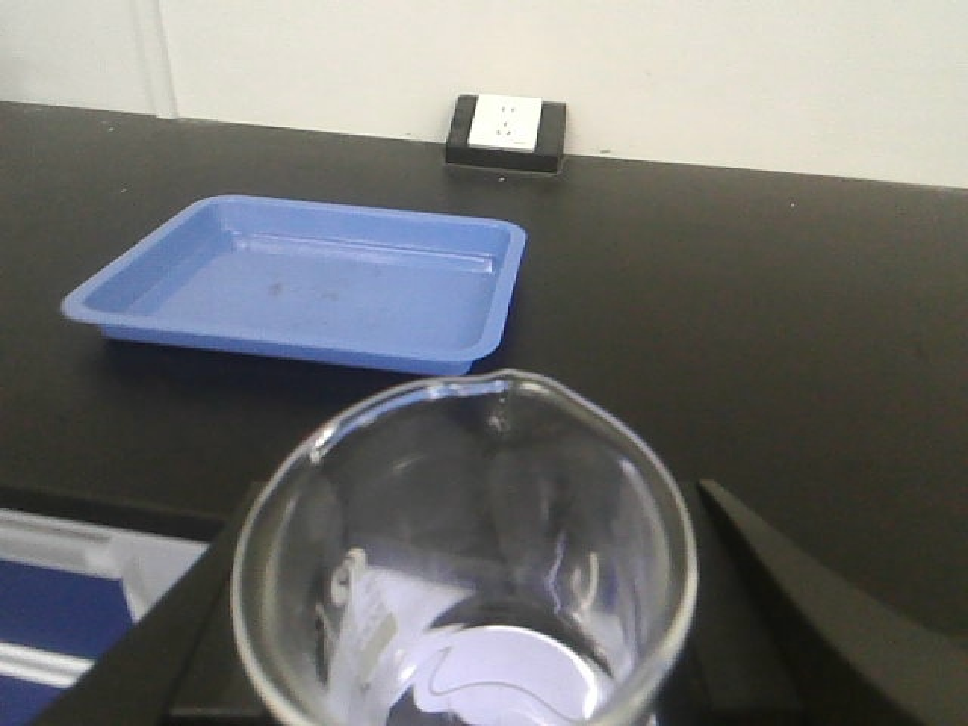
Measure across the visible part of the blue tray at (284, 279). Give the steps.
Physical size ≈ 32.6 cm
Edges: (112, 262), (508, 301)
Size in the image = √((508 - 112)² + (301 - 262)²) = 398 px
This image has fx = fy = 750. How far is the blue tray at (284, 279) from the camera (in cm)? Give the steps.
Depth = focal length · physical size / size in the image = 750 · 32.6 / 398 = 61.4 cm
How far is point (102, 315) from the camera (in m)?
0.548
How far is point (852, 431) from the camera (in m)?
0.508
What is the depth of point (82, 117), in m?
1.087
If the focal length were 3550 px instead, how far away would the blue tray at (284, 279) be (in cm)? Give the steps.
Depth = focal length · physical size / size in the image = 3550 · 32.6 / 398 = 290.8 cm
